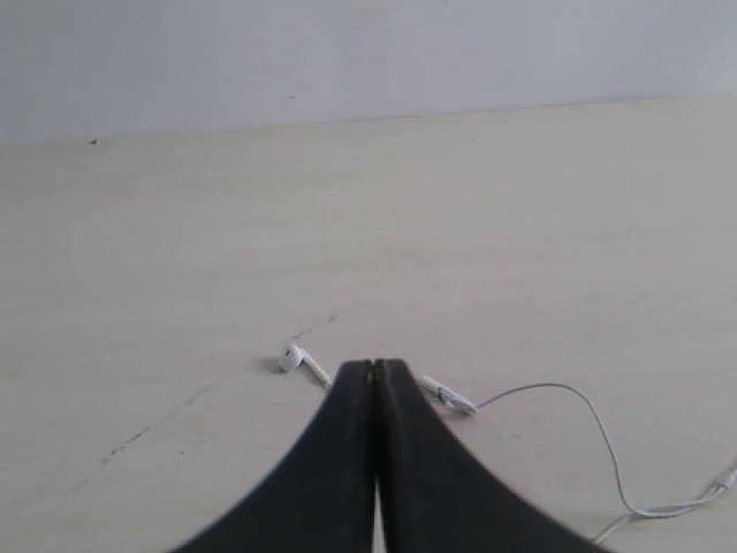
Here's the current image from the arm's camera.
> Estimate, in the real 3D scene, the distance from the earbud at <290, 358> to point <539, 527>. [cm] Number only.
30.9
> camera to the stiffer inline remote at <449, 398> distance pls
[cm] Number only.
33.0
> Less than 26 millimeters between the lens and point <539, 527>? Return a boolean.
False
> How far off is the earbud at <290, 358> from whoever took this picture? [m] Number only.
0.360
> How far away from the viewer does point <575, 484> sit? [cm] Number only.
28.4
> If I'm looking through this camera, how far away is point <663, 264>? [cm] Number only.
42.3
